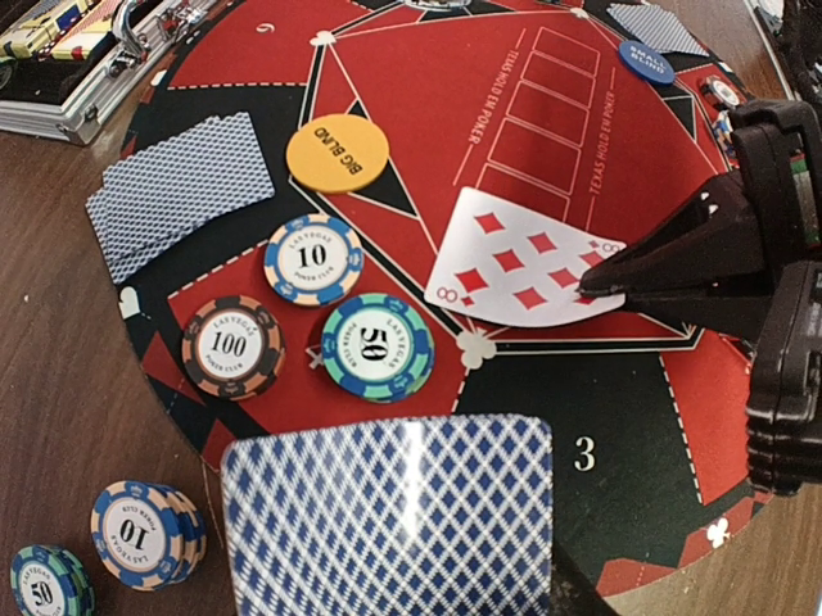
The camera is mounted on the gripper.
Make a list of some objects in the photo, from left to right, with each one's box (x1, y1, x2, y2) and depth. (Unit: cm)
1. blue poker chip: [90, 481, 185, 590], 11.8 cm
2. red poker mat: [123, 0, 764, 595], 22.1 cm
3. orange poker chip: [182, 295, 285, 400], 15.1 cm
4. blue poker chip: [265, 213, 363, 307], 16.6 cm
5. blue poker chip: [321, 293, 434, 402], 15.8 cm
6. blue poker chip: [619, 41, 676, 86], 25.0 cm

